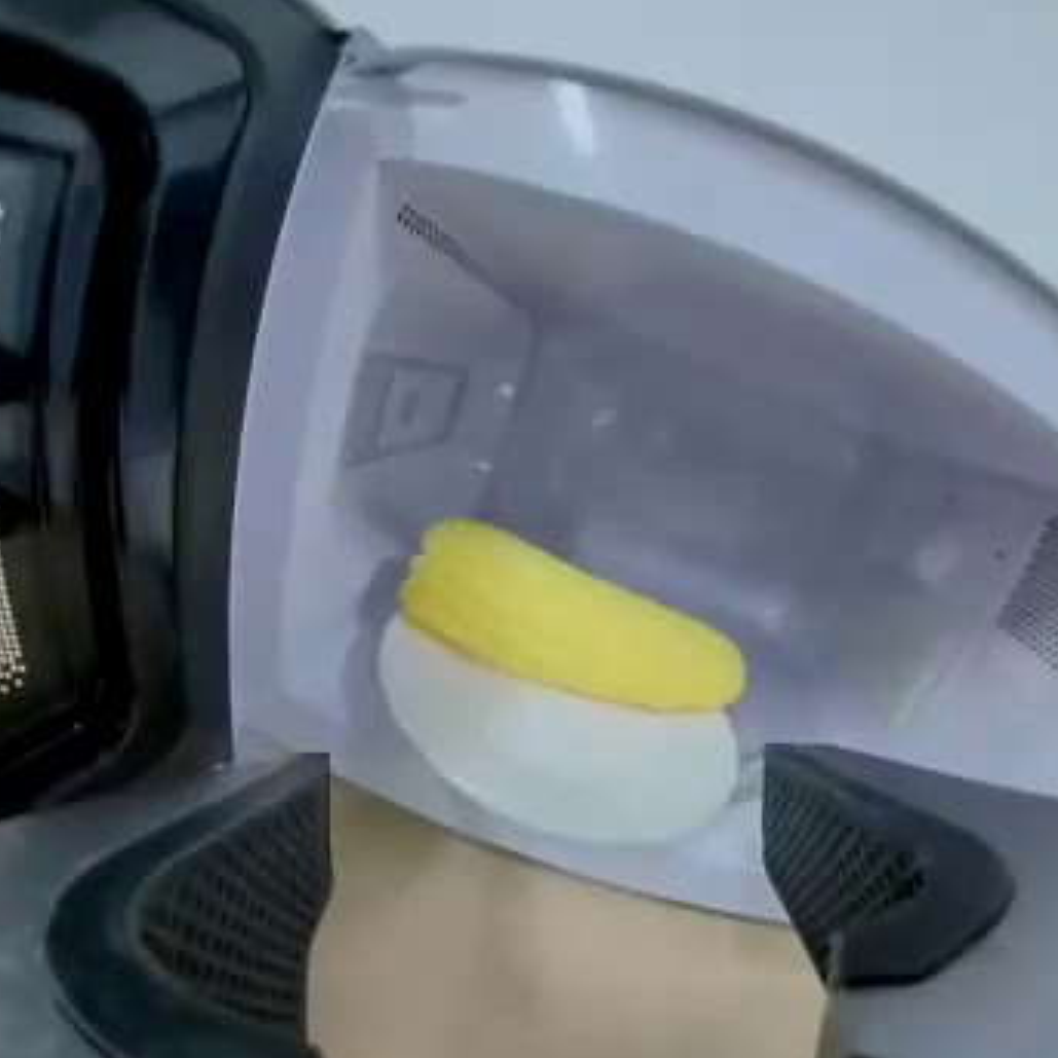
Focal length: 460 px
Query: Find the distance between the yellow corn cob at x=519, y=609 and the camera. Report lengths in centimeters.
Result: 16.0 centimeters
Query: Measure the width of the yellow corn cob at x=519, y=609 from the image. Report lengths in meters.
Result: 0.042 meters
